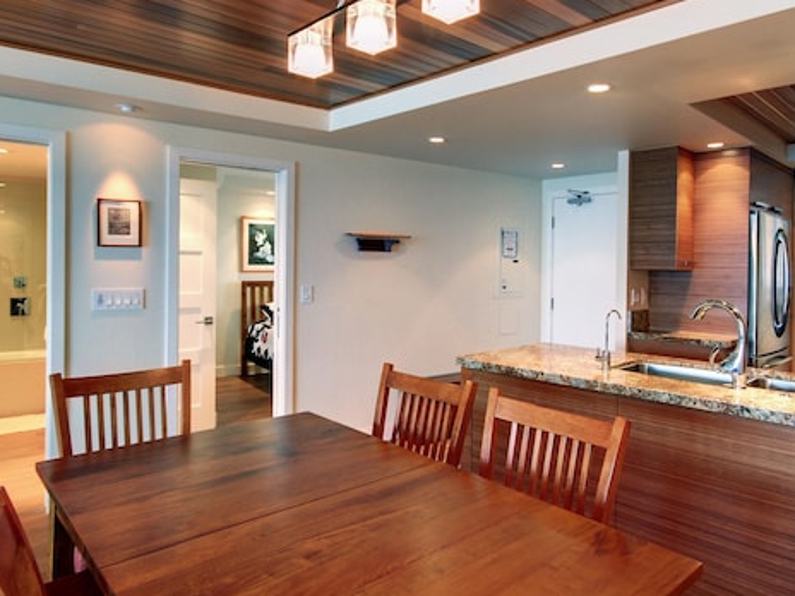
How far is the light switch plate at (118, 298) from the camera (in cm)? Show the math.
Opposite edges: (91, 299), (145, 298)
Physical size ≈ 30.6 cm
Size in pixels = sqrt((145 - 91)^2 + (299 - 298)^2) = 54 px
Focal length ≈ 580 px
Distance from the camera = focal length * physical size / size in pixels = 580 * 30.6 / 54 = 328.7 cm
